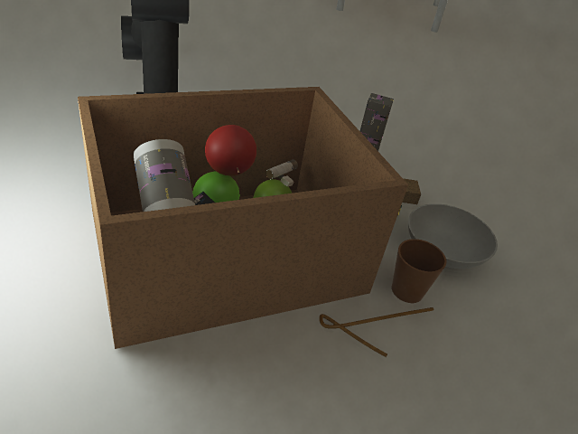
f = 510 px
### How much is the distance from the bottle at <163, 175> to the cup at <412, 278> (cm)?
About 41 cm.

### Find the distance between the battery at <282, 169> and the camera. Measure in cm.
About 91 cm.

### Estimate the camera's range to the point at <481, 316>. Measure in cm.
About 83 cm.

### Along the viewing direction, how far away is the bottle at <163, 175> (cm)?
About 66 cm.

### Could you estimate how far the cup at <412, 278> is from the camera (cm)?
About 79 cm.

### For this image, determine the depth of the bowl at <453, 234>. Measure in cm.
About 97 cm.

